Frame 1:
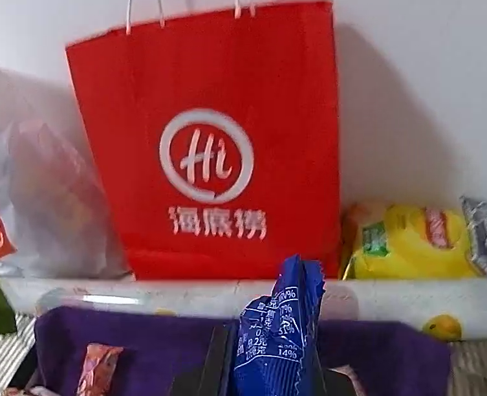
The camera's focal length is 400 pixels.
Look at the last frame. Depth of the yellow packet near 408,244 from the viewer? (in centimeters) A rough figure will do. 37cm
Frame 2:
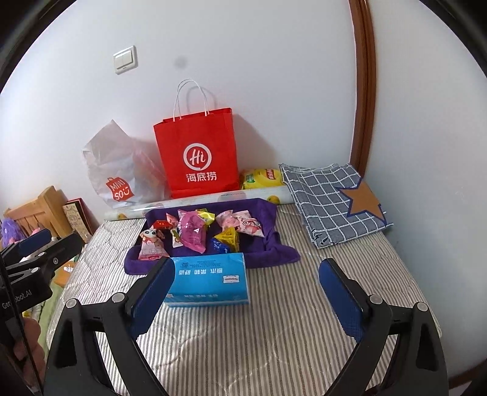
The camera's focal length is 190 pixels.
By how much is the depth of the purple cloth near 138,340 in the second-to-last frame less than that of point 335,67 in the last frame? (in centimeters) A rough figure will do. 11cm
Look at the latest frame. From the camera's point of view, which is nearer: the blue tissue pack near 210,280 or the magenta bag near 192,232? the blue tissue pack
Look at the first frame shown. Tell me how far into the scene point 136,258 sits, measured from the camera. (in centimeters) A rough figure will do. 42cm
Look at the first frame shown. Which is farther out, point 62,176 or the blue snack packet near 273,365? point 62,176
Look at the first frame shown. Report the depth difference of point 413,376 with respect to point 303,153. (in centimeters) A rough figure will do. -5cm
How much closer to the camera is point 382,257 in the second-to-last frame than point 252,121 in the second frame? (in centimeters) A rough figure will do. 20cm
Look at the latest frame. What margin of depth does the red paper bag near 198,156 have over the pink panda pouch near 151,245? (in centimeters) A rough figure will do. 13cm
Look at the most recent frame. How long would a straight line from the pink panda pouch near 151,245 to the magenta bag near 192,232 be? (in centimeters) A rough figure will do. 10cm
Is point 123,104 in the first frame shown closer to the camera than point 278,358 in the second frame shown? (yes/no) no
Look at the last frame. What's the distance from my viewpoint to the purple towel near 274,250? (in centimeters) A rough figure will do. 37cm
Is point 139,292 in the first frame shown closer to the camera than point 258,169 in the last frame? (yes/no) yes
